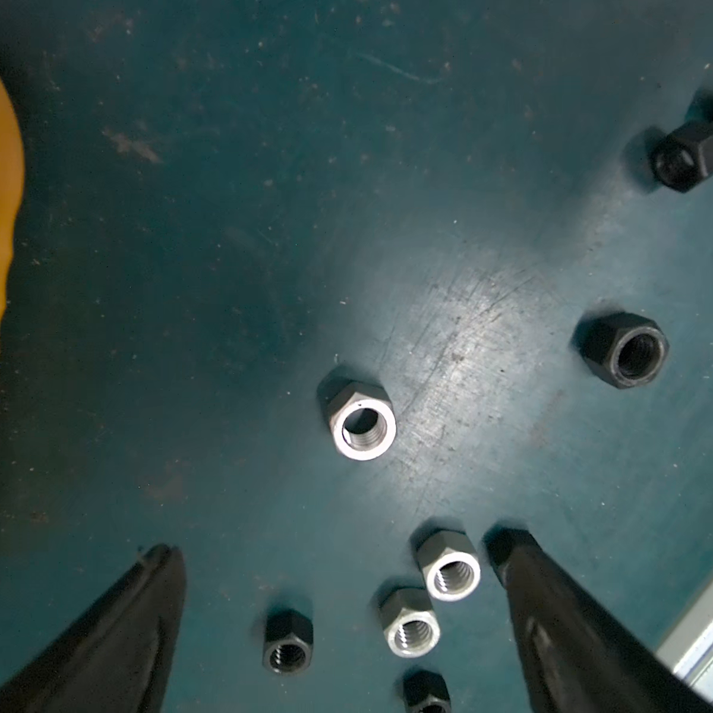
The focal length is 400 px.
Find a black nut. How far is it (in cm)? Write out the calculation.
Location: (289, 643)
Edges: (264, 641), (312, 641)
Span in the image = 312 − 264 = 48 px
Real span ≈ 2.0 cm
Distance = focal length × real span / span in the image = 400 × 2.0 / 48 = 16.7 cm
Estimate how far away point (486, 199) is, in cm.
13.7
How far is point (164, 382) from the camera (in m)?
0.142
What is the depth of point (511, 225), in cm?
14.1
